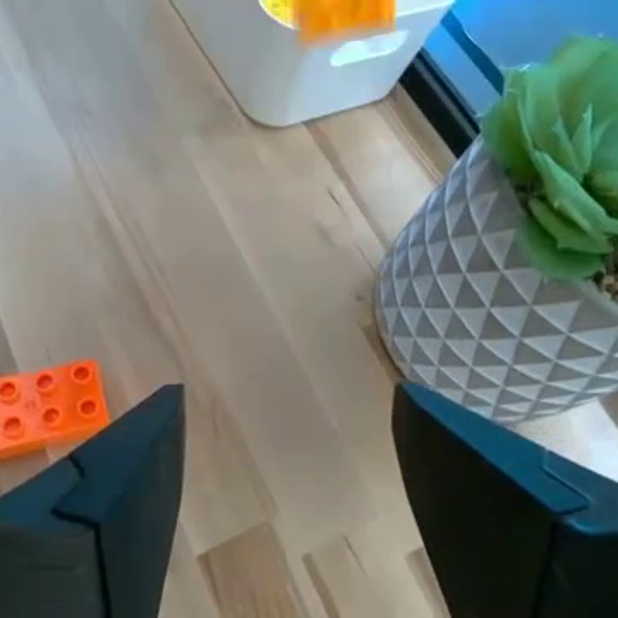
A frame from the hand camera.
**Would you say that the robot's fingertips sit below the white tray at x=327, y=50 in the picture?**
Yes

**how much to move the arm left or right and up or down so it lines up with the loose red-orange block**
0.103 metres to the left, 0.071 metres down

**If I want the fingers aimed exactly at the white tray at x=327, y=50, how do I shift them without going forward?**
0.038 metres to the right, 0.084 metres up

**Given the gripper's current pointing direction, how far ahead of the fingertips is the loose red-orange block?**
About 0.117 metres

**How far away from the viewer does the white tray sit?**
About 0.321 metres

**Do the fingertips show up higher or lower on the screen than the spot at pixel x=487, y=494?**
Higher

